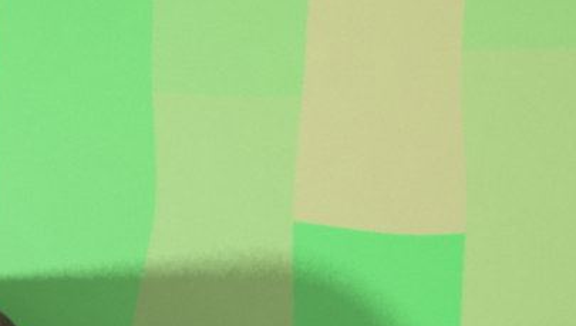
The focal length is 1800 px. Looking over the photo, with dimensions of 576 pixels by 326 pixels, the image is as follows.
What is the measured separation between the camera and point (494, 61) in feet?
1.612

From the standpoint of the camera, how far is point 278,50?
1.635 ft

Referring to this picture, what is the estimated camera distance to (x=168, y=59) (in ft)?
1.646

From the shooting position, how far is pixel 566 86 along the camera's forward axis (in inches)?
19.22

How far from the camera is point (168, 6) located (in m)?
0.503

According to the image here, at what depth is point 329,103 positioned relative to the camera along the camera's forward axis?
495mm
